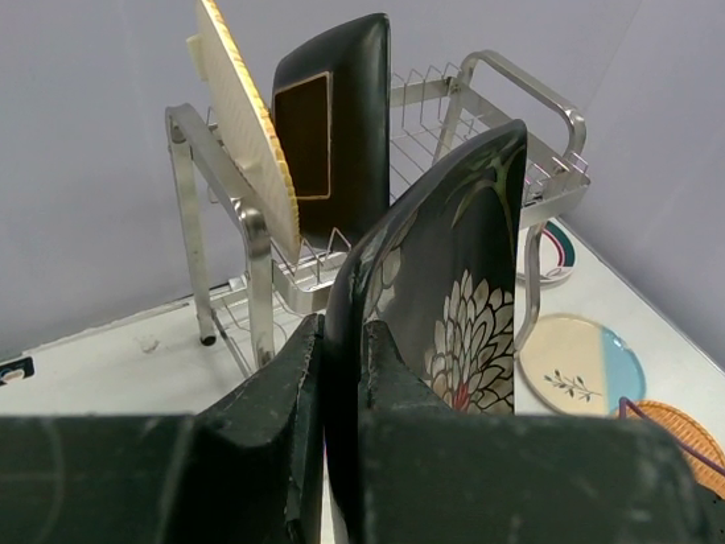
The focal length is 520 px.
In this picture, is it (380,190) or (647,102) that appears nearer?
(380,190)

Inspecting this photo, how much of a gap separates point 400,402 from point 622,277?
1.045m

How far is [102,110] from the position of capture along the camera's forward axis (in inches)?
22.82

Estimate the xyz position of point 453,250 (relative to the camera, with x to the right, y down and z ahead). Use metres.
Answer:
(0.039, -0.009, 0.225)

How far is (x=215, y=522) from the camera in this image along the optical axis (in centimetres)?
4.6

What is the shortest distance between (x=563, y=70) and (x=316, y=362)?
95.6cm

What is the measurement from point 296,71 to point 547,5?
0.521m

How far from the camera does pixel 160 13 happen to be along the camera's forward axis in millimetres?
541

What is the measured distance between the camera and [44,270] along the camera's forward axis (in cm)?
68.1

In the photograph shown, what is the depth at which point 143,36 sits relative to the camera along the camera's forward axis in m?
0.548

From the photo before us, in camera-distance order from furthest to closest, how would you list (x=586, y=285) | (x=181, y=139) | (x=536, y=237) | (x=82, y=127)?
(x=586, y=285) > (x=536, y=237) > (x=82, y=127) > (x=181, y=139)

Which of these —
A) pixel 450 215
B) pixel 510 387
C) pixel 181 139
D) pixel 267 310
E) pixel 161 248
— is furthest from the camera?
pixel 161 248

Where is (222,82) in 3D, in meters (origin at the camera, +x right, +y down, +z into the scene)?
(-0.102, -0.138, 0.377)

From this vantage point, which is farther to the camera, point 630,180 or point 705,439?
point 630,180

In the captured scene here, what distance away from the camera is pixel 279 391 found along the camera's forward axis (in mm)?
90

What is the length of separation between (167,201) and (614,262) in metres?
0.866

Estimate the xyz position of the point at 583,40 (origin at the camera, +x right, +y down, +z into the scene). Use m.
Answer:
(0.378, -0.397, 0.877)

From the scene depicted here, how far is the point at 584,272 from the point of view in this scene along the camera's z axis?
39.25 inches

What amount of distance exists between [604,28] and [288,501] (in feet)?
3.354

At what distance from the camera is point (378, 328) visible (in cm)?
13.2

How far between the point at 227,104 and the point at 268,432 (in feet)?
1.183

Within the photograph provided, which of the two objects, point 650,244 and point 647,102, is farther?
point 650,244

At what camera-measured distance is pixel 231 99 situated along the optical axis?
37.1 cm
